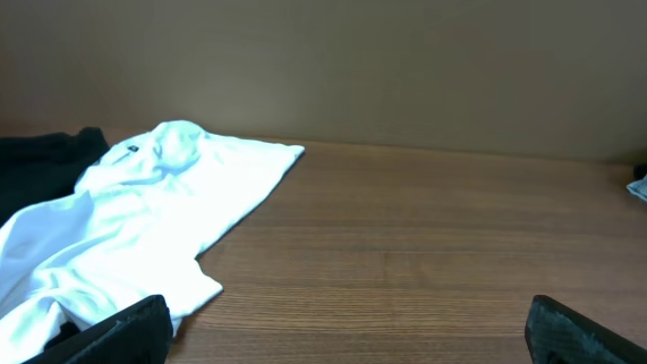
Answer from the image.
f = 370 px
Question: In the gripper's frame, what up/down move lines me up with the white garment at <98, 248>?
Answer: Down: 5.1 in.

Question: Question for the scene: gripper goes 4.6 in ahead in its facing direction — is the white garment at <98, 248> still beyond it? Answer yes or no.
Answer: Yes.

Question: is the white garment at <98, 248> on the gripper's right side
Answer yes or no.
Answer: No.

